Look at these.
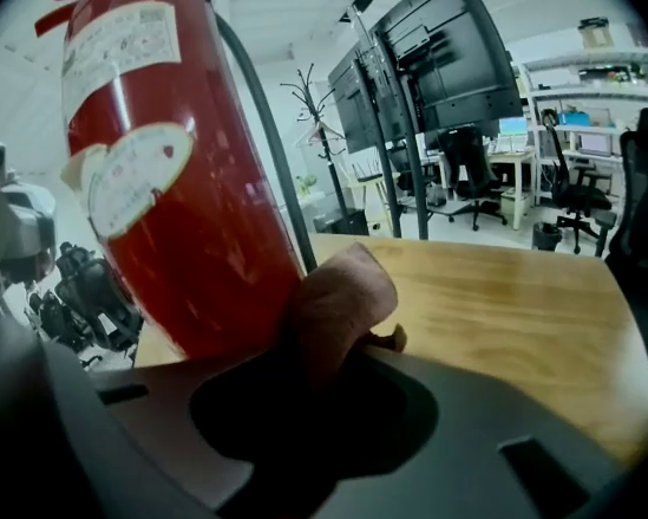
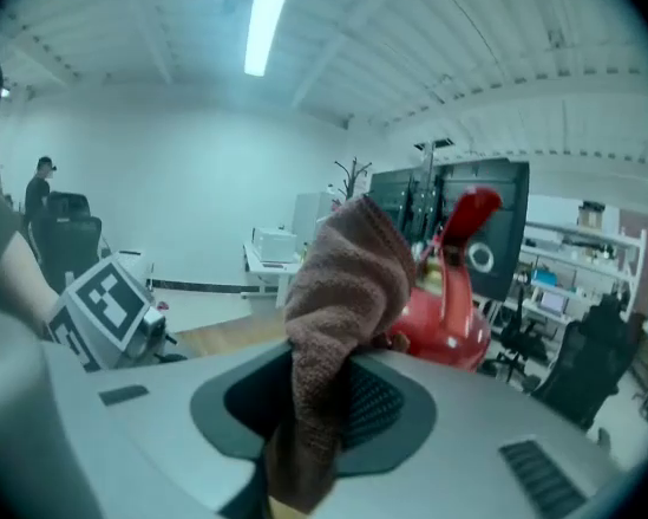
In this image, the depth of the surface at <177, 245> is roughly 73 inches.
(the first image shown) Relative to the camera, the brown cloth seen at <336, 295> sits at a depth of 4 inches.
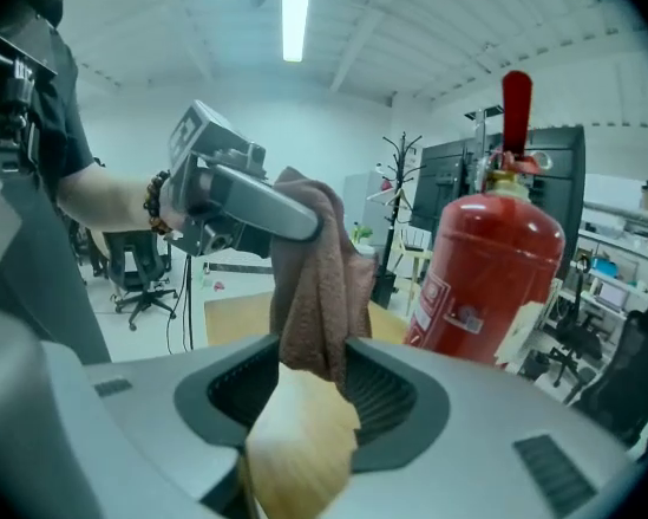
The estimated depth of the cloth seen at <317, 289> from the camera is 5 inches.
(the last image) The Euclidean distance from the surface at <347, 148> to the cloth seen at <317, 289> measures 101 inches.
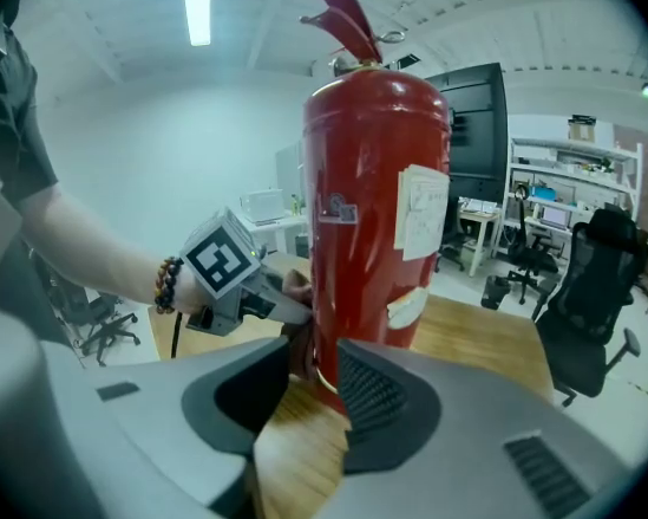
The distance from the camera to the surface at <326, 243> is 5 inches.
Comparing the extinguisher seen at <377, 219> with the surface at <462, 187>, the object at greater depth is the surface at <462, 187>.
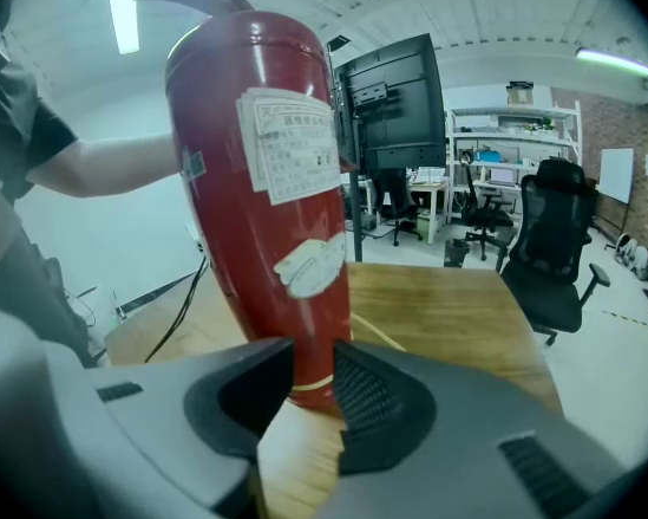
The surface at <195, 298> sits 19 inches from the camera.
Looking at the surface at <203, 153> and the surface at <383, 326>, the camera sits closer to the surface at <203, 153>.
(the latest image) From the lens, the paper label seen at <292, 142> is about 3 inches away.
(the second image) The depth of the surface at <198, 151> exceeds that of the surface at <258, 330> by 39 inches.
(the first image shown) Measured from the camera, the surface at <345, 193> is 79 inches away.
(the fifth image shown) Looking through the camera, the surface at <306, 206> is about 4 inches away.
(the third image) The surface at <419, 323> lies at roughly 7 inches from the camera.
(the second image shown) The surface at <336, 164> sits 96 inches from the camera.
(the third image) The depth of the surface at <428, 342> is 6 inches.
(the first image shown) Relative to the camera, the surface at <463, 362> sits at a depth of 5 inches.
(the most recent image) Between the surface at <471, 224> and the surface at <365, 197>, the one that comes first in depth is the surface at <471, 224>.
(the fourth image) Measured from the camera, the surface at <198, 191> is 71 inches away.
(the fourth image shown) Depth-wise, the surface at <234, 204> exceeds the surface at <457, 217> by 14 inches.
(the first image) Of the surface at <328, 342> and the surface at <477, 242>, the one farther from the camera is the surface at <477, 242>.
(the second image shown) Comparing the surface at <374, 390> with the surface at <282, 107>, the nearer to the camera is the surface at <374, 390>.
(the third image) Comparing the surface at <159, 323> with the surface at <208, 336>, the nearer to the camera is the surface at <208, 336>.
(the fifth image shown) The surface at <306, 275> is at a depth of 5 inches.
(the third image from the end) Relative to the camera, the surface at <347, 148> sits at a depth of 85 inches.
